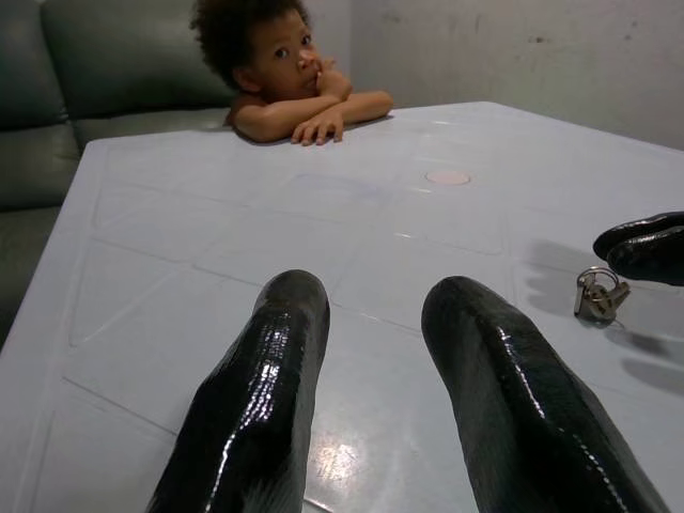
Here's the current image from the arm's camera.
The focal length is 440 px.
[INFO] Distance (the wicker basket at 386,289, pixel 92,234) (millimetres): Not in the image.
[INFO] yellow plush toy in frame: No.
